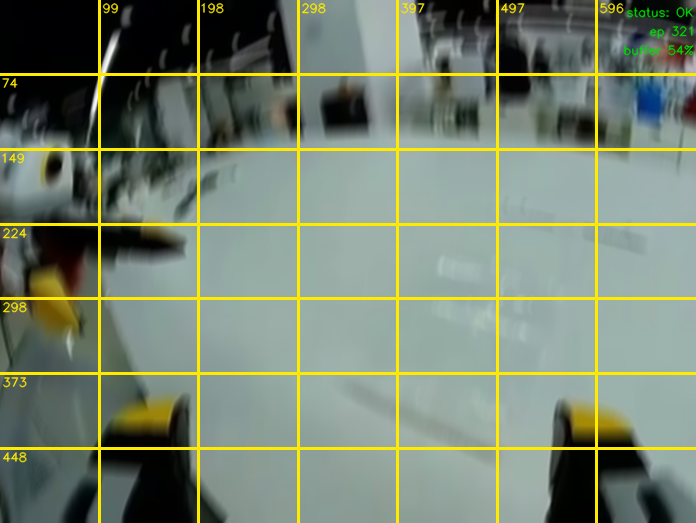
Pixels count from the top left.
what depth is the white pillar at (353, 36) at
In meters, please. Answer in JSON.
{"value_m": 2.3}

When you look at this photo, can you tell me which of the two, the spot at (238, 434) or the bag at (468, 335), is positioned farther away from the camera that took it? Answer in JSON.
{"value": "bag at (468, 335)"}

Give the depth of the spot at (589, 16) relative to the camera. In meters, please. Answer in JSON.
{"value_m": 3.4}

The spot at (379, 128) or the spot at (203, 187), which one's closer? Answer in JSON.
{"value": "spot at (203, 187)"}

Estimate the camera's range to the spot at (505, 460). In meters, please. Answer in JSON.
{"value_m": 0.2}

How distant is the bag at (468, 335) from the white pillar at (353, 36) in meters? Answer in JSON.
{"value_m": 2.9}

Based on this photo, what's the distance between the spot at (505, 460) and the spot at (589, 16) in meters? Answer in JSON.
{"value_m": 7.1}

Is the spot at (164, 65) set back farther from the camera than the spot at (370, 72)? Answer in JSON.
{"value": true}

